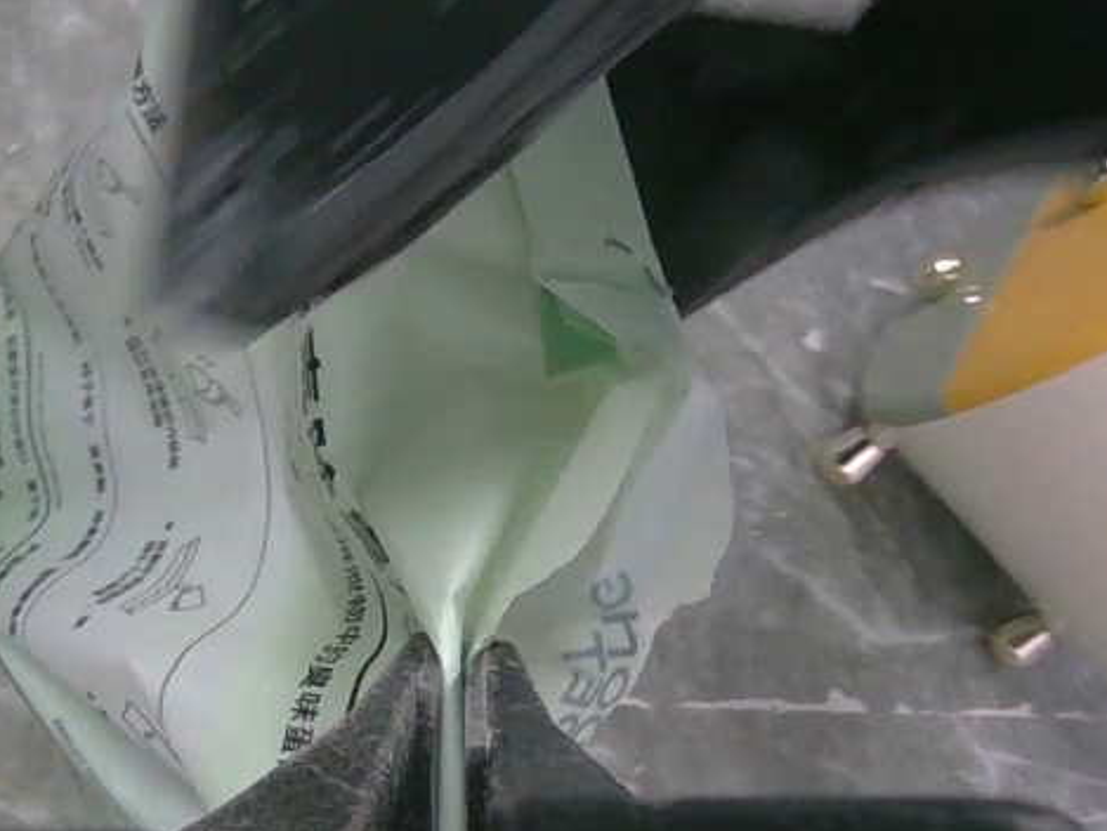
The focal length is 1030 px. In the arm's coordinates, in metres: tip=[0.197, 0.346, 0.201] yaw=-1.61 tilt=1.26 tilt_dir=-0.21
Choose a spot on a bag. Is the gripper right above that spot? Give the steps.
Bag: pixel (430, 463)
Where the gripper would land: (189, 790)
Offset right in the image ≈ -0.009 m, ignoring height (the point only appears right of the landing spot because of the viewpoint)
Offset up in the image ≈ 0.028 m
Image right, in the arm's axes = (cos(yaw), sin(yaw)) = (cos(-1.61), sin(-1.61)) = (-0.039, -0.999)
Image up, in the arm's axes = (-sin(yaw), cos(yaw)) = (0.999, -0.039)
Move = offset right × image right + offset up × image up = -0.009 × (-0.039, -0.999) + 0.028 × (0.999, -0.039) = (0.028, 0.008) m
New position = tip + move = (0.197, 0.346) + (0.028, 0.008) = (0.225, 0.354) m
Length of the move = √(0.028² + 0.008²) = 0.029 m
Lined up (within 0.02 m)? 0.029 ≥ 0.02, so no
